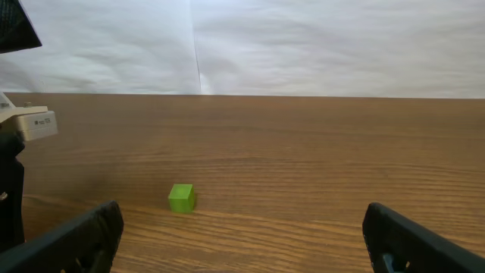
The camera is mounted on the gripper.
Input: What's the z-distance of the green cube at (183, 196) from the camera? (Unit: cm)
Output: 32.2 cm.
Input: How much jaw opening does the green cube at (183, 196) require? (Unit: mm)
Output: 32 mm.
